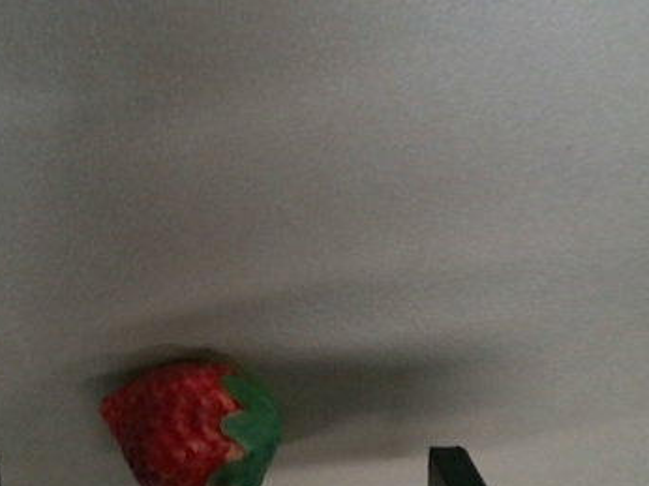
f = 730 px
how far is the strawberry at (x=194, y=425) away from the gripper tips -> ~16 millimetres
